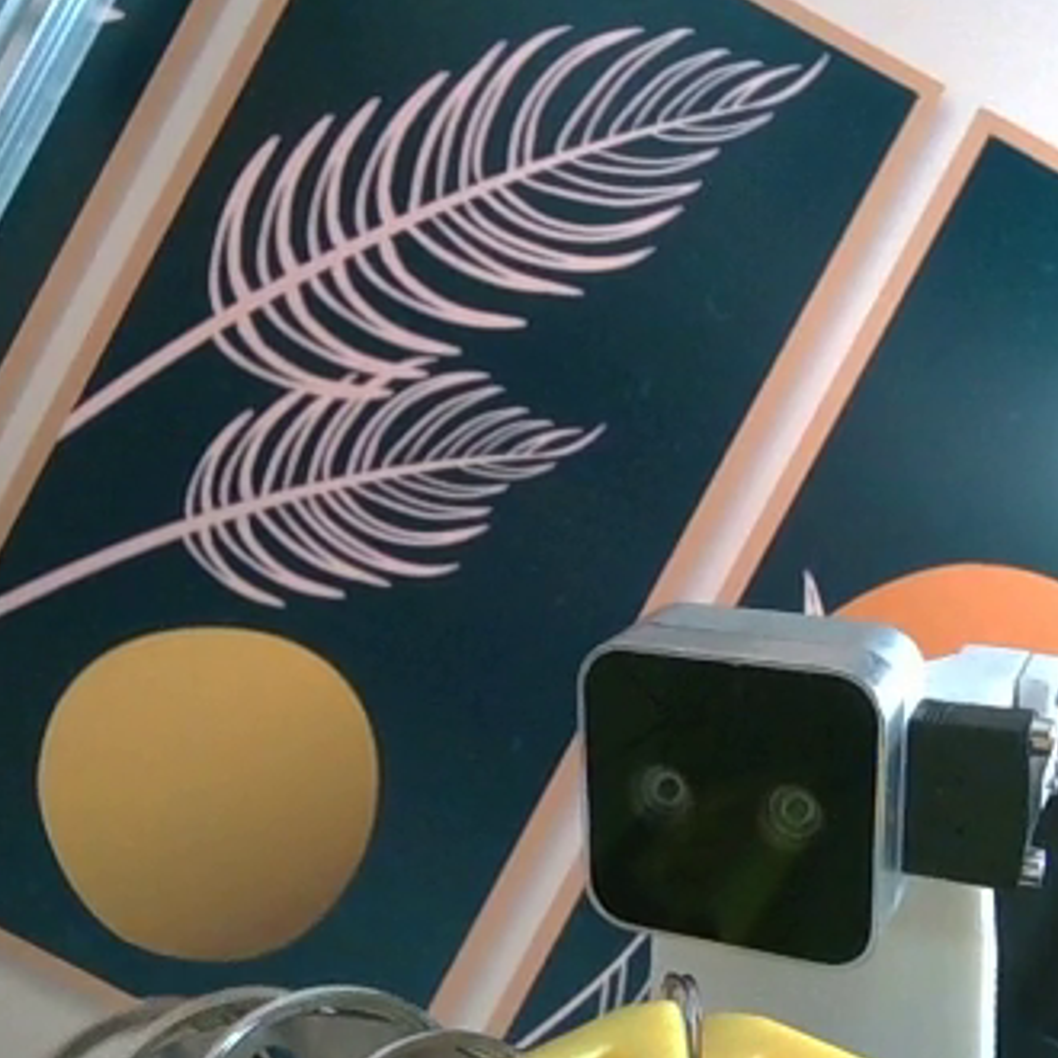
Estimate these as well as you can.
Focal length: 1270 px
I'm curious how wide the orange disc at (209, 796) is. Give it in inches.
About 6.9in

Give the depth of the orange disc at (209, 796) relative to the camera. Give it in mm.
About 662mm

